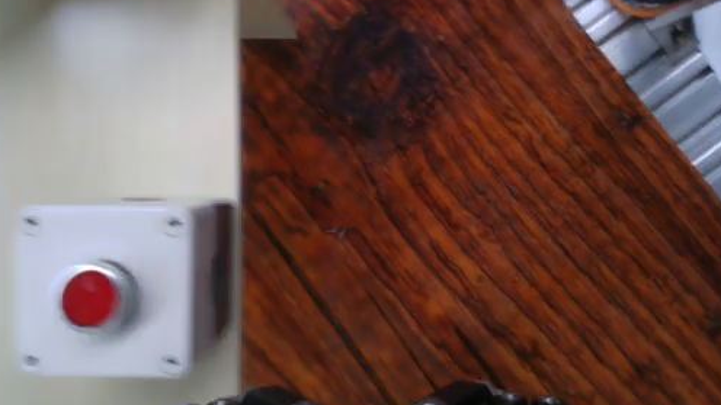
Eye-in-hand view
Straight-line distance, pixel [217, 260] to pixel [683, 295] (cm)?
Roughly 47.9 centimeters.

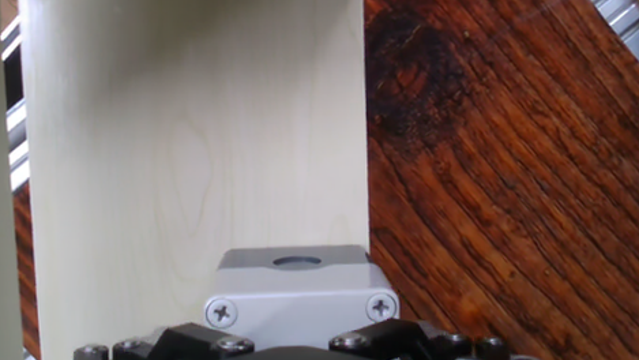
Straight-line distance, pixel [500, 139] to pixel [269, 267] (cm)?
Roughly 37.1 centimeters.

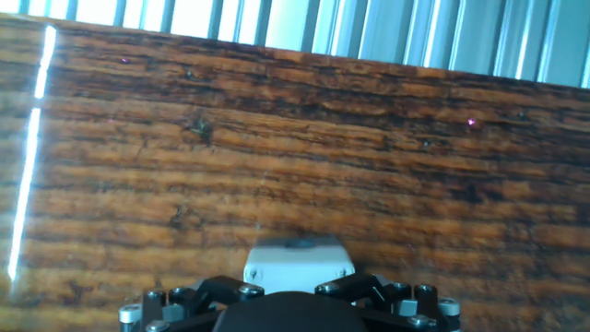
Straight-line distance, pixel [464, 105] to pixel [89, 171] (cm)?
Roughly 32.4 centimeters.

